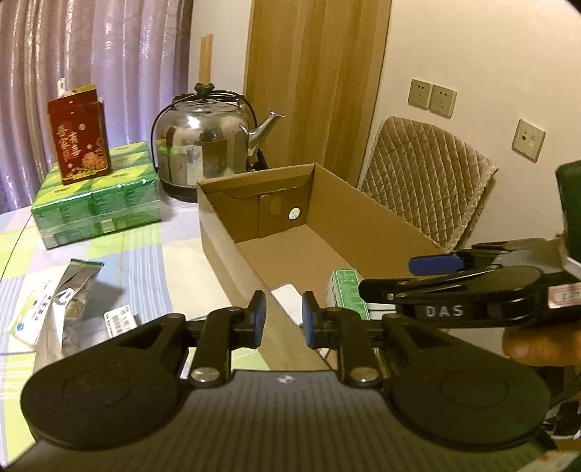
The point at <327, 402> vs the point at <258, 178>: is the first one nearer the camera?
Yes.
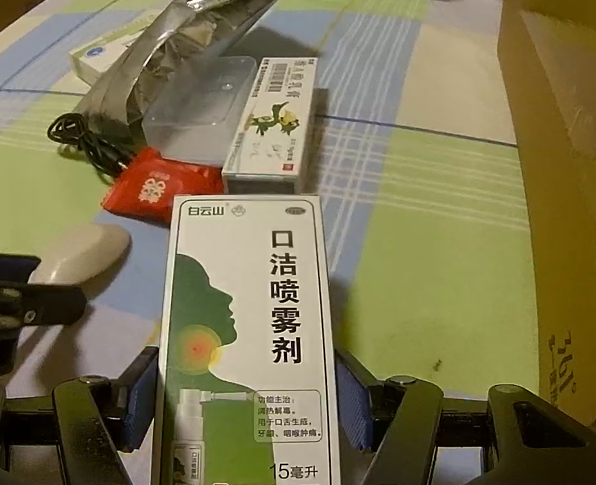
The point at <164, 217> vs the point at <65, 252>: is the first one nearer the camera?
No.
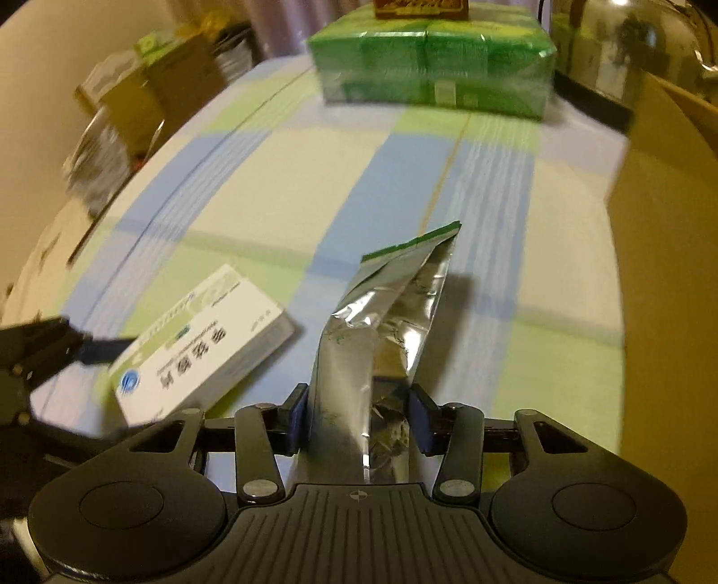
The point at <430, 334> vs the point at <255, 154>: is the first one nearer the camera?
Yes.
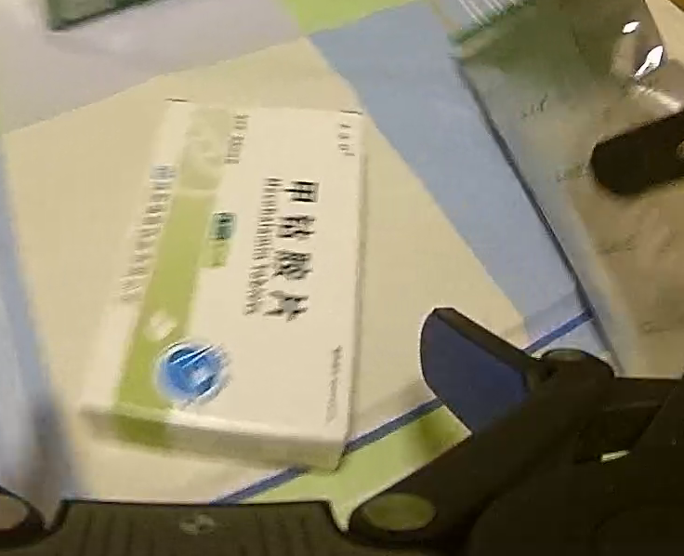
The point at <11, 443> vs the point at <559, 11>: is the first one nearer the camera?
Yes.
